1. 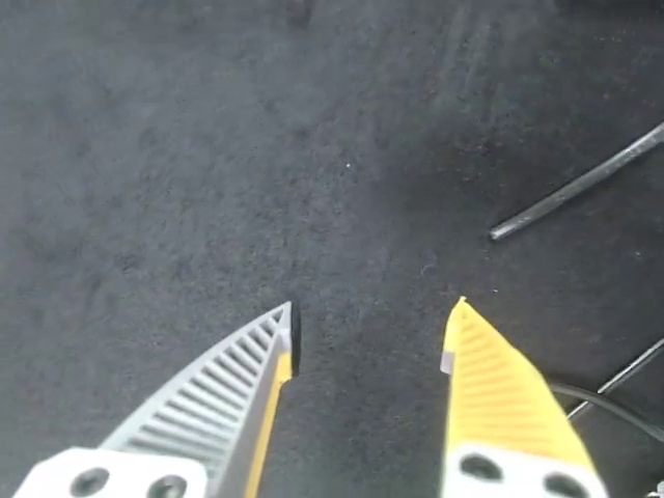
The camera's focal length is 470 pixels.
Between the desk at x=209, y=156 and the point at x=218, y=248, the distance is 1.4 inches.
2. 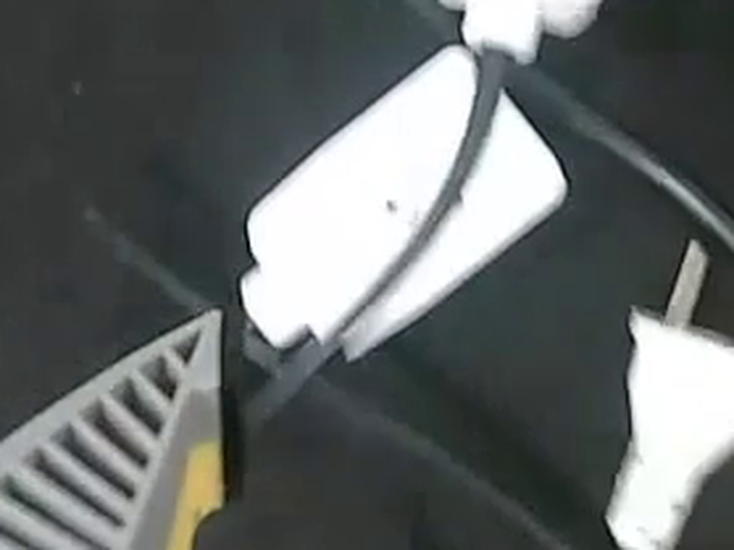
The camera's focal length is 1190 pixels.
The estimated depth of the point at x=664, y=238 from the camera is 8.4 inches.
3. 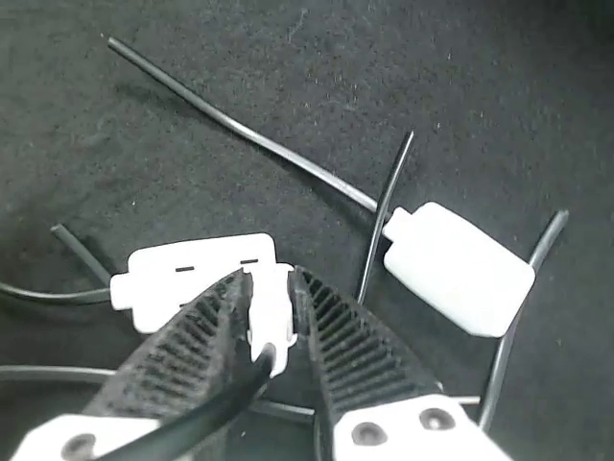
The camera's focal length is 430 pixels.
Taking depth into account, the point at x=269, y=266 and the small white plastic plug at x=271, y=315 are 0.9 inches apart.
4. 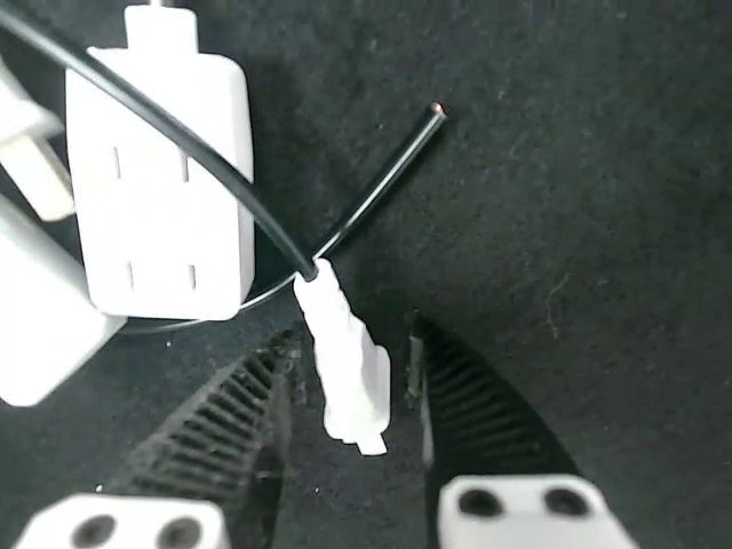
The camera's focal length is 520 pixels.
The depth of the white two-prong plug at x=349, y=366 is 4.5 inches.
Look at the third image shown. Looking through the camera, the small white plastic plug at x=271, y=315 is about 4.7 inches away.
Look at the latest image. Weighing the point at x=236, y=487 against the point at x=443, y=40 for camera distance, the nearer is the point at x=236, y=487.
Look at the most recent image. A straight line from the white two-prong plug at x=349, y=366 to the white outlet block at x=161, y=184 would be 2.1 inches long.
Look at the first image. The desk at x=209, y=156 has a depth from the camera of 6.5 inches.
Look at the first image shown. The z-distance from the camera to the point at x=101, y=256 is 7.1 inches.
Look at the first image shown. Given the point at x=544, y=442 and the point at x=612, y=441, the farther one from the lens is the point at x=612, y=441.
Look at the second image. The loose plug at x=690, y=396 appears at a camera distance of 8.1 inches.
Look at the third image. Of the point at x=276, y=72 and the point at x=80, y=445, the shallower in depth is the point at x=80, y=445.
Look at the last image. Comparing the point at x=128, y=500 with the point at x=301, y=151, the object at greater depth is the point at x=301, y=151.
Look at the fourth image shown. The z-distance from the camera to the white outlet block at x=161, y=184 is 3.8 inches.
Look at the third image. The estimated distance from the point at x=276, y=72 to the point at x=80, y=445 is 6.2 inches.
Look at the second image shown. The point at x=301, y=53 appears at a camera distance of 8.4 inches.
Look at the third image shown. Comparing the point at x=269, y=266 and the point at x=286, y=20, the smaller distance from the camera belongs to the point at x=269, y=266.
